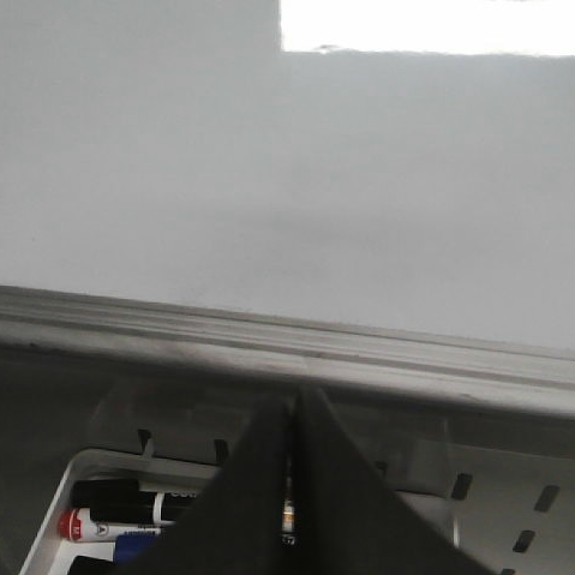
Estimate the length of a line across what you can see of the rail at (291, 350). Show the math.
Actual span ≈ 1.9 cm
Opposite edges: (288, 376), (296, 320)
Apparent span = √((296 - 288)² + (376 - 320)²) = 57 px
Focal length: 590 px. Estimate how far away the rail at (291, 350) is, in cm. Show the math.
Depth = focal length · actual span / apparent span = 590 · 1.9 / 57 = 19.7 cm
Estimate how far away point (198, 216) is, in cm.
20.1
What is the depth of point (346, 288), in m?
0.194
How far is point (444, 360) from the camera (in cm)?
18.8
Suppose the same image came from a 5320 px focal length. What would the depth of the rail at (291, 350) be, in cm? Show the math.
Depth = focal length · actual span / apparent span = 5320 · 1.9 / 57 = 177.3 cm
